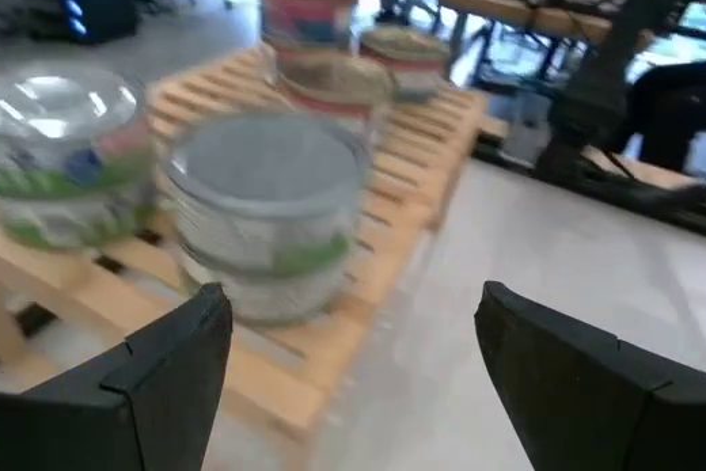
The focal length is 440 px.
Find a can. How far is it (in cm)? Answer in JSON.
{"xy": [268, 167], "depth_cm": 17.9}
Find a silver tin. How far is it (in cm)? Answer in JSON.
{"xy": [46, 117], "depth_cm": 19.0}
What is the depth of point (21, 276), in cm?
20.9
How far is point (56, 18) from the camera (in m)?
2.90
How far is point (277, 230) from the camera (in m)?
0.16
